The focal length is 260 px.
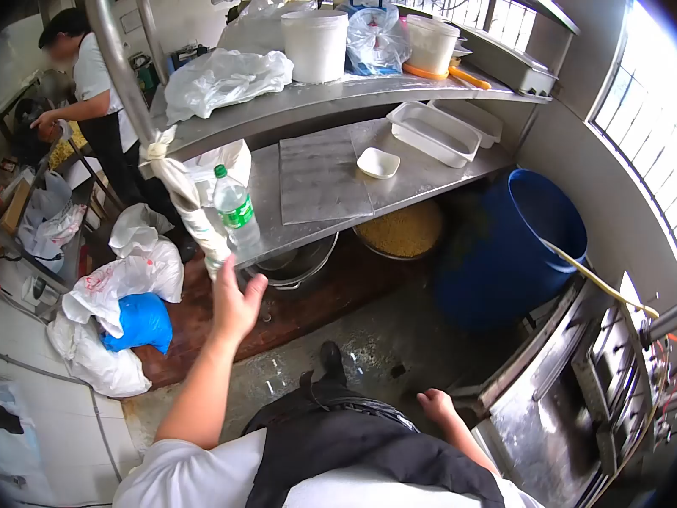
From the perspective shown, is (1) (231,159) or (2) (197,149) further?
(1) (231,159)

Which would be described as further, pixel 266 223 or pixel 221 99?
pixel 266 223

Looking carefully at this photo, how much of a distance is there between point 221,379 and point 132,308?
3.324ft

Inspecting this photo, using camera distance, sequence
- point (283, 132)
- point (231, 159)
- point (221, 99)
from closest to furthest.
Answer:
point (221, 99) < point (231, 159) < point (283, 132)

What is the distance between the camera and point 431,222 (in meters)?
1.447

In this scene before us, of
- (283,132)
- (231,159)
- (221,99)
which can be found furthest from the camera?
(283,132)

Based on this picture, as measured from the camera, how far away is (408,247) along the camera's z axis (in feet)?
4.553

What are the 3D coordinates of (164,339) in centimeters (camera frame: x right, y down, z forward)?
(-98.4, 48.0, 117.7)

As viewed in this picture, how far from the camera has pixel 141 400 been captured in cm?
126.9

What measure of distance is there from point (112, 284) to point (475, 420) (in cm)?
149.6

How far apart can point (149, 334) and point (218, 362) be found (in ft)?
3.548

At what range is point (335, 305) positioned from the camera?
1494mm

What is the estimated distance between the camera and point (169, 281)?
4.332 feet

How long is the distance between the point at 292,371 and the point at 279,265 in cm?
60.1

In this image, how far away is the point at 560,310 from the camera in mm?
726

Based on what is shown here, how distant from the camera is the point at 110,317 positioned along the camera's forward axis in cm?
73.9

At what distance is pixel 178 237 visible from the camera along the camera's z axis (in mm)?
1512

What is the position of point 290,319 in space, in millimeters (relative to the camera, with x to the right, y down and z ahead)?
(-268, 368, 1419)

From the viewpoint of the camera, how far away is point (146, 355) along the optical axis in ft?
3.688

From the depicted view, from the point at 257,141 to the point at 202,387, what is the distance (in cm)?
96.6

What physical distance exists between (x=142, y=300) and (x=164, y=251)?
0.350 m

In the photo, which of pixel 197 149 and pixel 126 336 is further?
pixel 126 336

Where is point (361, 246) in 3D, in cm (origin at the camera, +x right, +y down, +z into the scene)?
(12.5, -3.9, 144.4)
